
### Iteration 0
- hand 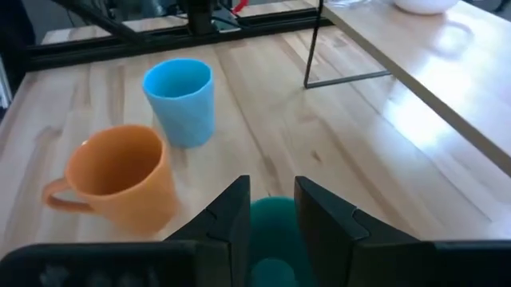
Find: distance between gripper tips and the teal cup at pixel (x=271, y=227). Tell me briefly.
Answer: 12.4 cm, roughly.

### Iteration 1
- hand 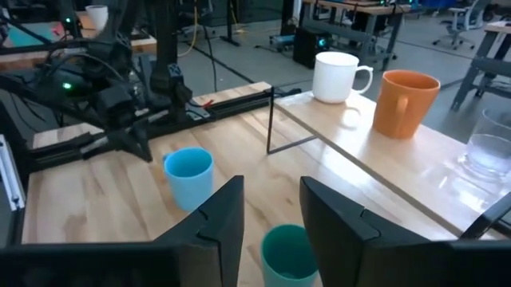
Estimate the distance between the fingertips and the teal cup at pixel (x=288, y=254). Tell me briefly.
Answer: 29.4 cm.
